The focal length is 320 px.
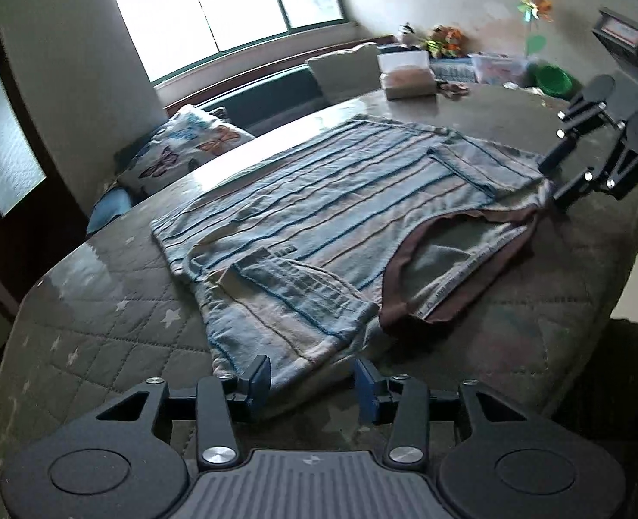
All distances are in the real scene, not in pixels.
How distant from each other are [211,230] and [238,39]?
9.139 ft

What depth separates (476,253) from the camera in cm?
22.1

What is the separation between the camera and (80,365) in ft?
0.85

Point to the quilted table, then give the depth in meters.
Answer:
(95, 328), 0.301 meters

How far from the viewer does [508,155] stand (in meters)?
0.33

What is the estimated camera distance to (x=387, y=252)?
0.25 m

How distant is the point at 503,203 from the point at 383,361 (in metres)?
0.19

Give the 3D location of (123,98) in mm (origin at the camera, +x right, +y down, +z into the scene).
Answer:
(-1178, -1018, 1521)

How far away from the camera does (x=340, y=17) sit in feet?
8.52

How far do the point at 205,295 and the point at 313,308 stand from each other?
0.333ft

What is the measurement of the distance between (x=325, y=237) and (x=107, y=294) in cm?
29.1

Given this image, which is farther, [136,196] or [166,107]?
[166,107]

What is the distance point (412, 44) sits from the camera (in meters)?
2.17

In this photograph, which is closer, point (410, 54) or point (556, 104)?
point (556, 104)

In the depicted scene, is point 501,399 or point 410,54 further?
point 410,54

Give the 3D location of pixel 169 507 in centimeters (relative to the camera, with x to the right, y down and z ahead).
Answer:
(-2.7, 4.4, 4.0)

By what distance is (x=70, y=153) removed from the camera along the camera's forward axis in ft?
4.78

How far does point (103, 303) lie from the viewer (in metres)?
0.34

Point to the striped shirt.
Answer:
(332, 207)
